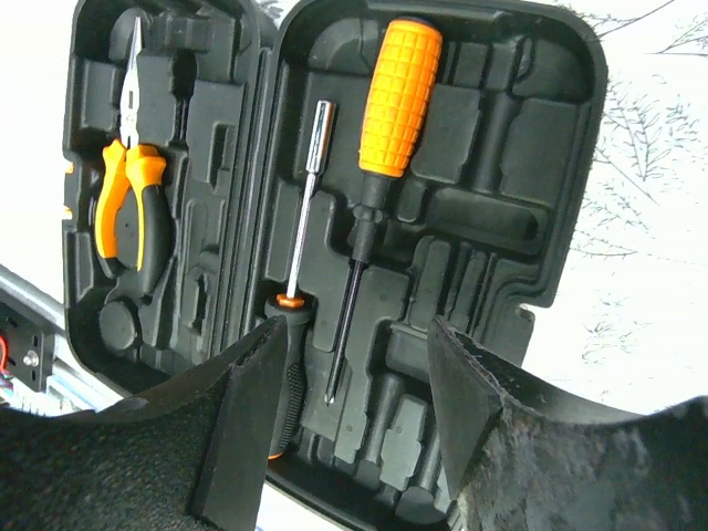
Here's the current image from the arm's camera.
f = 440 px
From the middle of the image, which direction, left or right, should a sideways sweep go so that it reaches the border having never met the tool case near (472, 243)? left
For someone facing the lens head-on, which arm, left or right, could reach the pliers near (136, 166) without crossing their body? right
